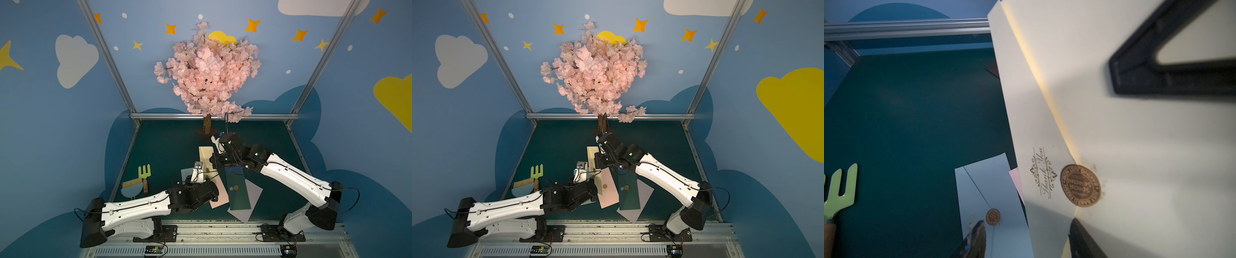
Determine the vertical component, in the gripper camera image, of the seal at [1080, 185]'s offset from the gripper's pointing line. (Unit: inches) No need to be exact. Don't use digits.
One inch up.
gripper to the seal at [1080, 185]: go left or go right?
Right.
